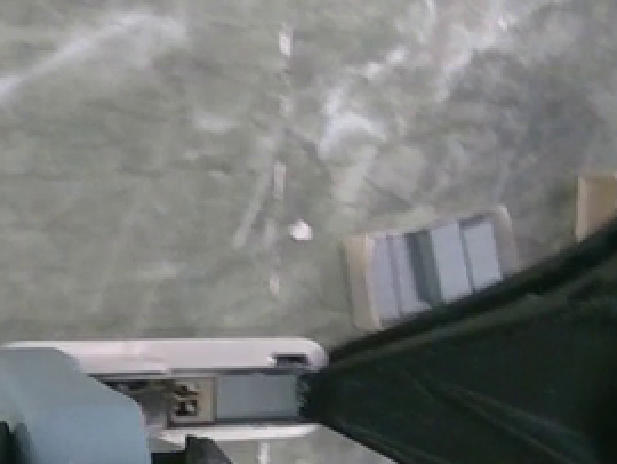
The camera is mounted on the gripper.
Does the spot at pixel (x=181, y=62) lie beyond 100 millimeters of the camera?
yes
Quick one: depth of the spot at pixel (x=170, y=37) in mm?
257
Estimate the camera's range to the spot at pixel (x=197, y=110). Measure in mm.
261
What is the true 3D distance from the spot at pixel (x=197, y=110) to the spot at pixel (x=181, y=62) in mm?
14
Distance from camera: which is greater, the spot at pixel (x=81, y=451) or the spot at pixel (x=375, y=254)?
spot at pixel (x=375, y=254)
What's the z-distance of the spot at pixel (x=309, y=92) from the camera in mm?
283
